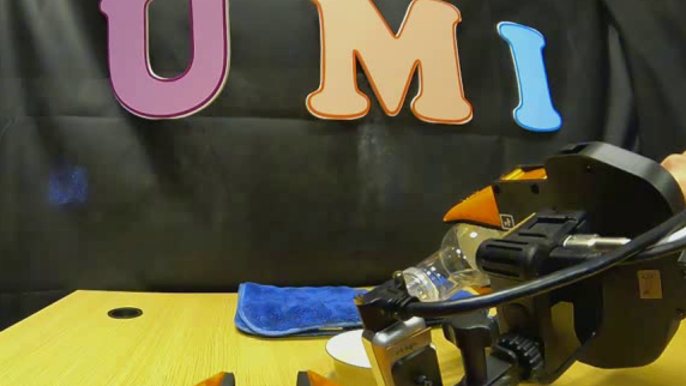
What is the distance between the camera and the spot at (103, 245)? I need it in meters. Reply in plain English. The estimated depth of the spot at (103, 245) from the camera is 0.568 m.
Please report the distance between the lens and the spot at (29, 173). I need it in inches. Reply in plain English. Looking through the camera, the spot at (29, 173) is about 19.8 in away.
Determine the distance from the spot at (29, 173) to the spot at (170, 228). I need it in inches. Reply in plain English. The Euclidean distance from the spot at (29, 173) to the spot at (170, 228) measures 11.4 in.
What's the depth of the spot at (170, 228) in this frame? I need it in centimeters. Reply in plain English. The estimated depth of the spot at (170, 228) from the camera is 60.5 cm.
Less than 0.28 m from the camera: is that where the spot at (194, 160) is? No.
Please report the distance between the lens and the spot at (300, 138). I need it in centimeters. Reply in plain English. The camera sees the spot at (300, 138) at a depth of 63.4 cm.
